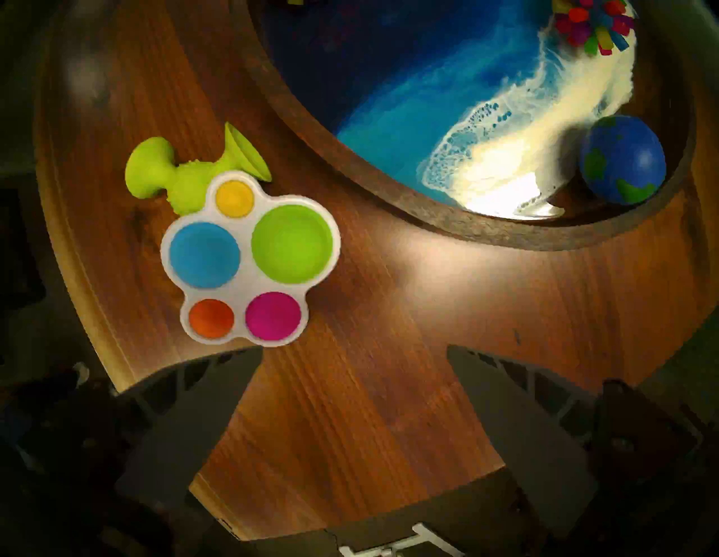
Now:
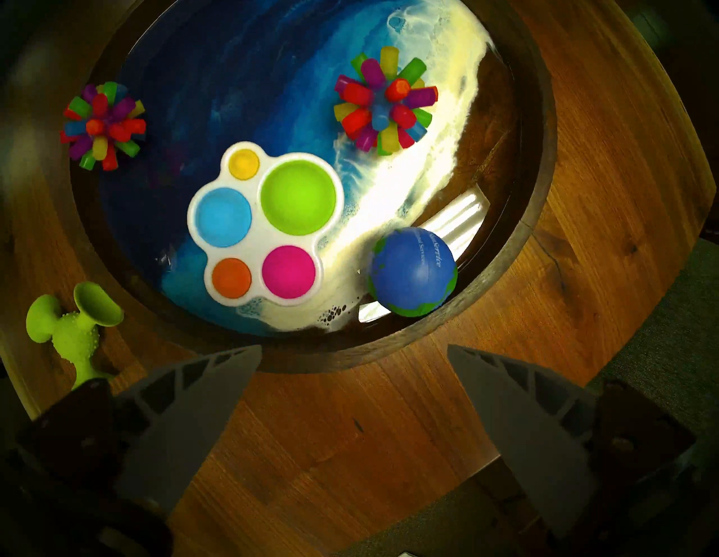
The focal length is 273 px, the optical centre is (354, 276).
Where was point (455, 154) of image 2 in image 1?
[631, 79]
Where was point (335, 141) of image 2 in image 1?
[538, 32]
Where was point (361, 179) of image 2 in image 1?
[563, 70]
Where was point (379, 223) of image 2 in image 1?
[578, 116]
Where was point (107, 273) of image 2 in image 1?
[292, 97]
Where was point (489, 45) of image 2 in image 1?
[636, 13]
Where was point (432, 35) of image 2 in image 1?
out of view
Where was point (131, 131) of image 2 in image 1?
out of view
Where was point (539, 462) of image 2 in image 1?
on the gripper
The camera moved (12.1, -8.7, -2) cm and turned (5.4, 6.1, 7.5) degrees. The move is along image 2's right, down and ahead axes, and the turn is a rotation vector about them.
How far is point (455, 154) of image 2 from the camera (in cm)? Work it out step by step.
Match in image 1: (631, 79)
Lens distortion: too large to triangulate
Depth by eye ≈ 22.8 cm
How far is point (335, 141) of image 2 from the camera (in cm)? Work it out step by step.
Match in image 1: (538, 32)
Lens distortion: too large to triangulate
Depth by eye ≈ 22.3 cm
